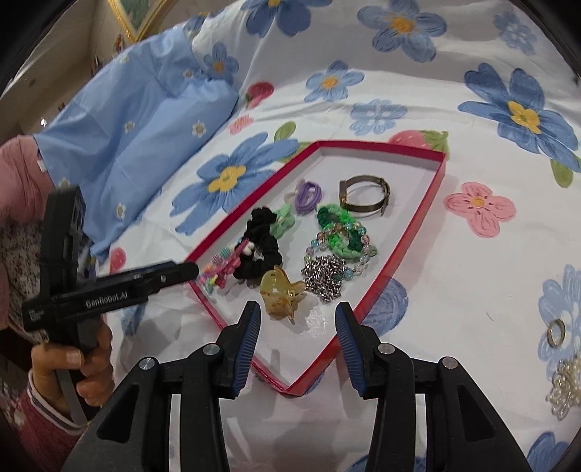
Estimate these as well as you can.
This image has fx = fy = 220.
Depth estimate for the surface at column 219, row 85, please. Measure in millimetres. 540 millimetres
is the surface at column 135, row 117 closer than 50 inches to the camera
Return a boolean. True
